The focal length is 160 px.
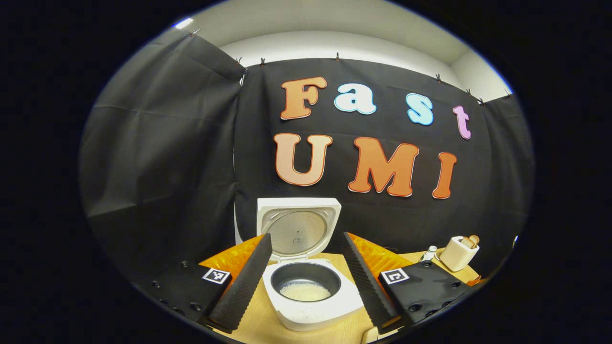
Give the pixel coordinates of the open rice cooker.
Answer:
(311, 296)

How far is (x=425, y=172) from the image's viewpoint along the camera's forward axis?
2.025ft

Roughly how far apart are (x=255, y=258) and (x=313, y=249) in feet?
1.365

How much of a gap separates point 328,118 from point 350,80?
32.6 centimetres

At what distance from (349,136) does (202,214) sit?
0.910m

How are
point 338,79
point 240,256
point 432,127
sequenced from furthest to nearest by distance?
point 338,79 → point 432,127 → point 240,256

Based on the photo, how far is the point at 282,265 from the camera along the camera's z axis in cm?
39.6

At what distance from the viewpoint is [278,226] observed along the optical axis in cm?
36.9

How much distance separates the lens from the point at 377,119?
0.696 meters

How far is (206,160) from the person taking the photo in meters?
0.697

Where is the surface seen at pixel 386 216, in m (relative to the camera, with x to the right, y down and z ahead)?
(0.418, 0.254, 0.689)

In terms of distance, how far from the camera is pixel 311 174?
81.5cm

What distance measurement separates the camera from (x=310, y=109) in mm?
812

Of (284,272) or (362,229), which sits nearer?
(284,272)

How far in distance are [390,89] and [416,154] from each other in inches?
17.61

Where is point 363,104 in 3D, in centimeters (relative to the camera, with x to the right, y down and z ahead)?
(31.7, -43.0, 71.5)

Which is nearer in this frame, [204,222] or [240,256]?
[240,256]

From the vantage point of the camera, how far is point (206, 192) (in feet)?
2.301
